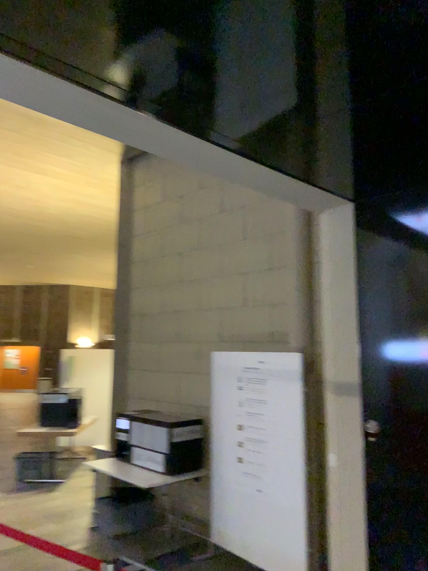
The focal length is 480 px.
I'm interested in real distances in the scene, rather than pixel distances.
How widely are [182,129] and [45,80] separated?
64 centimetres

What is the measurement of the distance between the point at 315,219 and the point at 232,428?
2.18 metres

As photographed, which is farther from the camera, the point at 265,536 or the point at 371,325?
the point at 265,536

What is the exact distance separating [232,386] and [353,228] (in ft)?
6.94

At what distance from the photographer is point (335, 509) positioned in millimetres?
3468

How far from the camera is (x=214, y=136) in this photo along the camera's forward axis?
238 cm

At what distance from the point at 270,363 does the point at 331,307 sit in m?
1.02

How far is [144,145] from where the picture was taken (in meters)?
2.42

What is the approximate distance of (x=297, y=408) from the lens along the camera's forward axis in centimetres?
398

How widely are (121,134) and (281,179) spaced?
1.03 meters

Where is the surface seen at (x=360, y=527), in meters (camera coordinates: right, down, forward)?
(0.97, 1.60, 3.18)

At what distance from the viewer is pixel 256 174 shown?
9.08ft

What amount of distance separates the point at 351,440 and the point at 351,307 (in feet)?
2.97

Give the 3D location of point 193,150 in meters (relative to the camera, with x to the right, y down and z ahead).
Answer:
(-0.11, -0.71, 2.49)

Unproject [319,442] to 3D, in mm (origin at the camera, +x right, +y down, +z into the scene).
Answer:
(870, 1289, 3942)

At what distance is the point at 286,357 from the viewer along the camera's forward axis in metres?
4.14

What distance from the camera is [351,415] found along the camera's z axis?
328 centimetres

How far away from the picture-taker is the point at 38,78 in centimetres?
186

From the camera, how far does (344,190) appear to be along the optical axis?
3.48 metres
